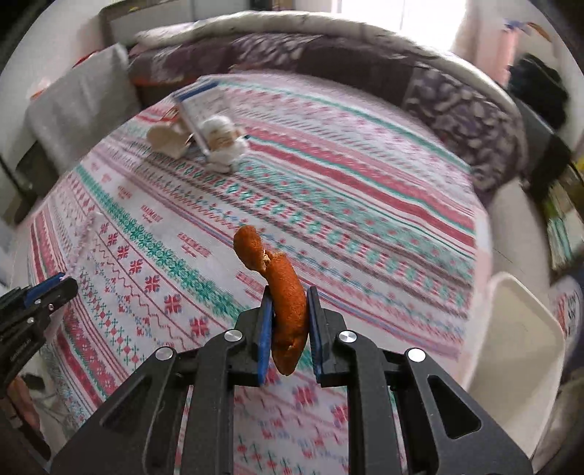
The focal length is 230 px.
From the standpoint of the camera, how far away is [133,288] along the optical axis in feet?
0.502

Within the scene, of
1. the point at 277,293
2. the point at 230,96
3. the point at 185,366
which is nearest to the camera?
the point at 185,366

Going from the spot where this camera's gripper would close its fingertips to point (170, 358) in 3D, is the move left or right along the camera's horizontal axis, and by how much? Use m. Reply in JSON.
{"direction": "left", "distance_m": 0.041}

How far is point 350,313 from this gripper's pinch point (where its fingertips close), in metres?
0.047

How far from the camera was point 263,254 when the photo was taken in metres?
0.111

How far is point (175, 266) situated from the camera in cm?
16.6

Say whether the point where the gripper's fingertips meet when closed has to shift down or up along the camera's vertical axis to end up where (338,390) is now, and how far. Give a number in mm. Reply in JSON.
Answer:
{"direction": "down", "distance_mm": 61}

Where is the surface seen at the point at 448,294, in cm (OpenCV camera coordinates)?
(13.0, 4.6, 15.1)

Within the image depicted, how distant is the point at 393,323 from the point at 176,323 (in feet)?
0.516

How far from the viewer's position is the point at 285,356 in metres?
0.093

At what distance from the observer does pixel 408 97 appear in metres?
0.348

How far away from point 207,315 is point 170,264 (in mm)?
57

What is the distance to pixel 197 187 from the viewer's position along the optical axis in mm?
213

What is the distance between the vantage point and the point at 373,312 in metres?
0.148

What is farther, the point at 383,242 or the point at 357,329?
the point at 383,242

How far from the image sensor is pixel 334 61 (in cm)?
38.0

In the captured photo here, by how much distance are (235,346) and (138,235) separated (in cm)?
17.7

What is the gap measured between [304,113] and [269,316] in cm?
29.0

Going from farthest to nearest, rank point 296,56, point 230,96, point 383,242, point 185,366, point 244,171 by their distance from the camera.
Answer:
point 296,56, point 230,96, point 244,171, point 383,242, point 185,366

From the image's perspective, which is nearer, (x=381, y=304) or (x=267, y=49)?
(x=381, y=304)

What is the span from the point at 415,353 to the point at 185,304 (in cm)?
15.0

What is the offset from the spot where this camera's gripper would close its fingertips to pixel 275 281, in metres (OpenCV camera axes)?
(-0.009, -0.017, -0.025)

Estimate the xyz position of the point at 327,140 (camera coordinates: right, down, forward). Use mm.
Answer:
(43, -119, 253)

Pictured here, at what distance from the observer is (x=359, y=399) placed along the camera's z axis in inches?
1.87

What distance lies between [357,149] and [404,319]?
0.194 metres

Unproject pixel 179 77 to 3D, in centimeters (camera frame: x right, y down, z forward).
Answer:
(-43.7, -62.7, 62.4)

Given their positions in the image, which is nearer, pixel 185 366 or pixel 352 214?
pixel 185 366
